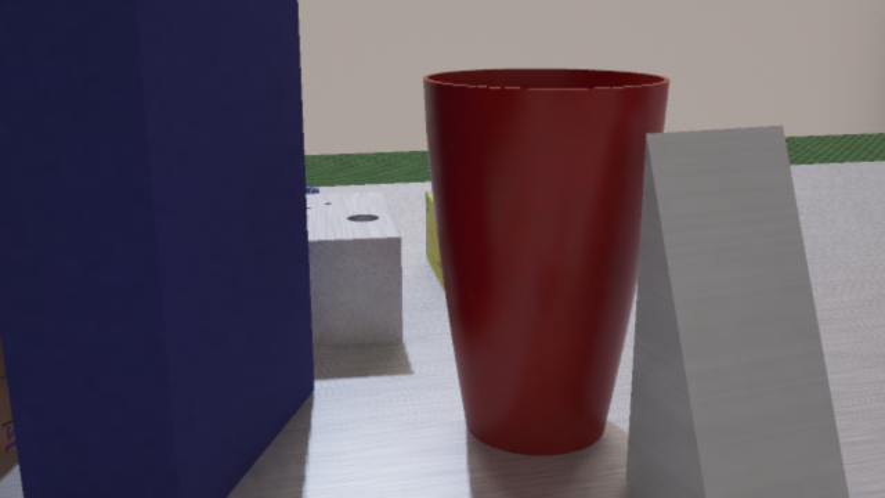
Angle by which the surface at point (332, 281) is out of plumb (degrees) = 0°
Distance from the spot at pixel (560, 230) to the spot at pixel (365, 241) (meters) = 0.145 m
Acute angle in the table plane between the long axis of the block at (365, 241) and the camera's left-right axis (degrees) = 81°
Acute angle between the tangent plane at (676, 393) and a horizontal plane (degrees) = 90°
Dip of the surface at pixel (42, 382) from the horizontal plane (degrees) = 90°
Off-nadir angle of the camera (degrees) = 74°
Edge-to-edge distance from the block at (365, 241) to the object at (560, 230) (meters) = 0.065 m
